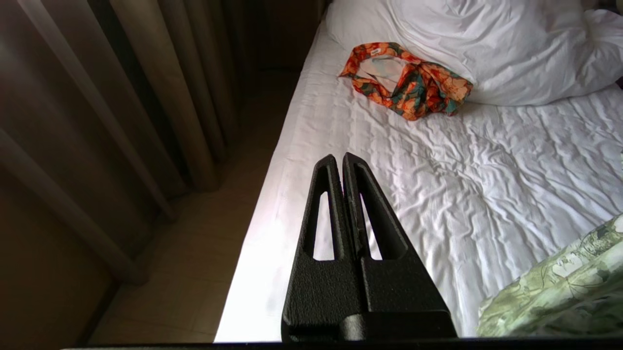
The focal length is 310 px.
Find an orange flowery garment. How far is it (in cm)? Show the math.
Position in the image: (403, 81)
Edge pixels: (390, 108), (418, 58)
Apparent span = √((418 − 390)² + (108 − 58)²) = 57 px
Real span ≈ 19.5 cm
Distance = focal length × real span / apparent span = 310 × 19.5 / 57 = 106.1 cm
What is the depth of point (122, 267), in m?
1.197
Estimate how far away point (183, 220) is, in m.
1.505
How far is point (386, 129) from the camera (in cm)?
101.7
